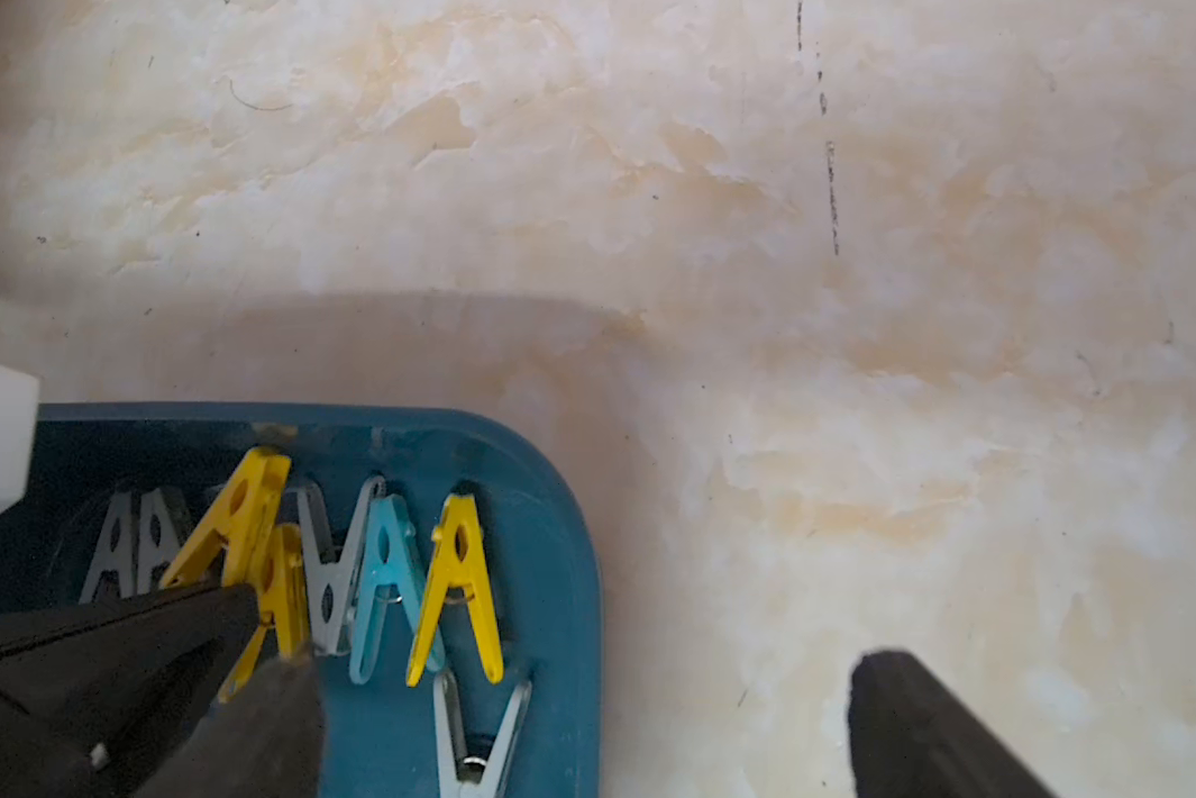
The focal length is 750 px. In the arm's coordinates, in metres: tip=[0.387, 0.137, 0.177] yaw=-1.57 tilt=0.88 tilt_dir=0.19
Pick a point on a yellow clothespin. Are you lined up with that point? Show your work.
Yellow clothespin: pixel (459, 544)
Spot straight below the gripper: (684, 668)
Error right in the picture ≈ -0.075 m
Error up in the picture ≈ 0.035 m
Picture right, in the arm's axes = (cos(yaw), sin(yaw)) = (cos(-1.57), sin(-1.57)) = (0.001, -1.000)
Picture up, in the arm's axes = (-sin(yaw), cos(yaw)) = (1.000, 0.001)
Move = error right · picture right + error up · picture up = -0.075 · (0.001, -1.000) + 0.035 · (1.000, 0.001) = (0.035, 0.075) m
Target = tip + move = (0.387, 0.137) + (0.035, 0.075) = (0.422, 0.212) m
Distance to move = √(0.035² + 0.075²) = 0.083 m
Lined up (within 0.02 m)? 0.083 ≥ 0.02, so no
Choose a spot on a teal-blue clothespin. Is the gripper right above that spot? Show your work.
Teal-blue clothespin: pixel (392, 582)
Spot straight below the gripper: (684, 668)
Error right in the picture ≈ -0.098 m
Error up in the picture ≈ 0.024 m
Picture right, in the arm's axes = (cos(yaw), sin(yaw)) = (cos(-1.57), sin(-1.57)) = (0.001, -1.000)
Picture up, in the arm's axes = (-sin(yaw), cos(yaw)) = (1.000, 0.001)
Move = error right · picture right + error up · picture up = -0.098 · (0.001, -1.000) + 0.024 · (1.000, 0.001) = (0.024, 0.098) m
Target = tip + move = (0.387, 0.137) + (0.024, 0.098) = (0.411, 0.235) m
Distance to move = √(0.024² + 0.098²) = 0.101 m
Lined up (within 0.02 m)? 0.101 ≥ 0.02, so no
